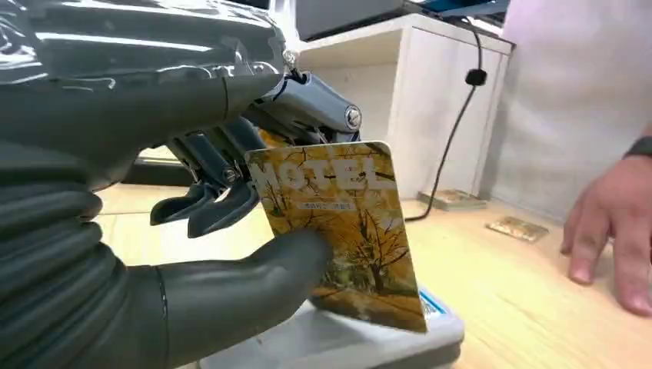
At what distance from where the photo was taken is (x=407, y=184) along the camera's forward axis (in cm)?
47.8

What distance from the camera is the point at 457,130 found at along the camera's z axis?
49.8 cm

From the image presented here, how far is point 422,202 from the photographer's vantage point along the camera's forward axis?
0.481 metres

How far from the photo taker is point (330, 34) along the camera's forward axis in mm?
602

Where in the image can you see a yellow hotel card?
[342,231]
